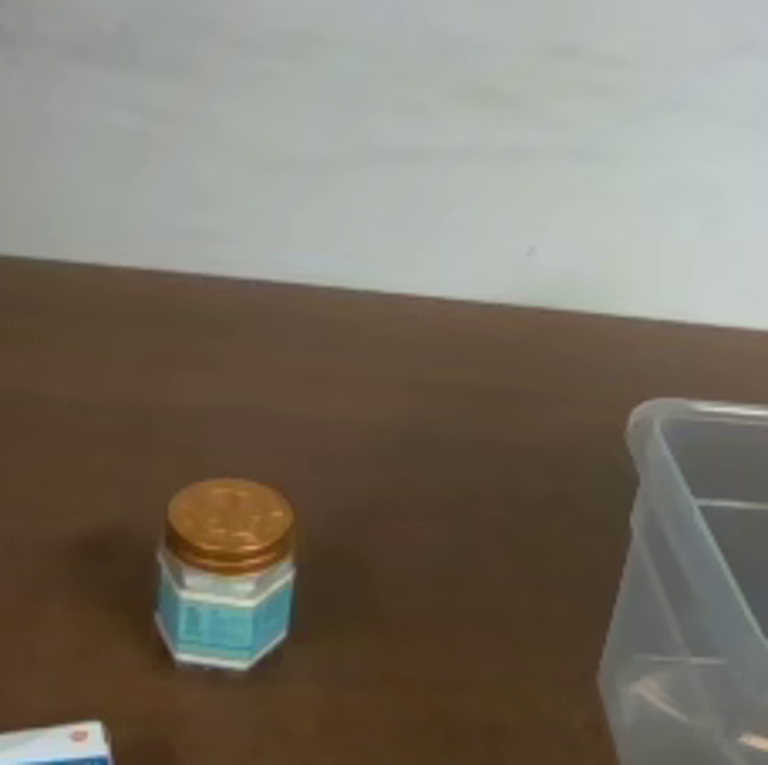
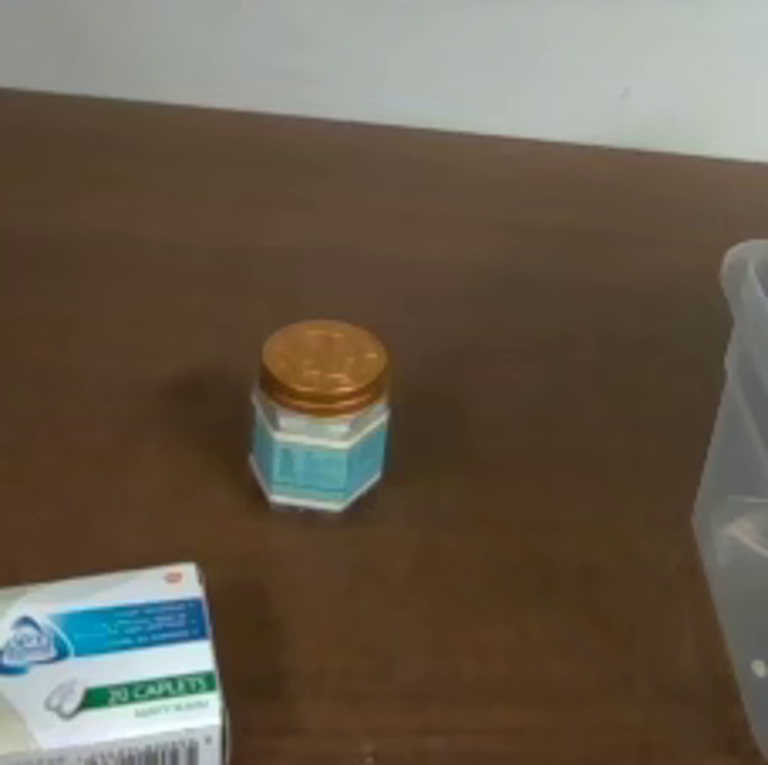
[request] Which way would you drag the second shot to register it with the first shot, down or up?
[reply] Down
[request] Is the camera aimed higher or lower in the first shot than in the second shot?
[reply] Higher
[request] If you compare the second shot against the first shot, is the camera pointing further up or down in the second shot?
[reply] Down
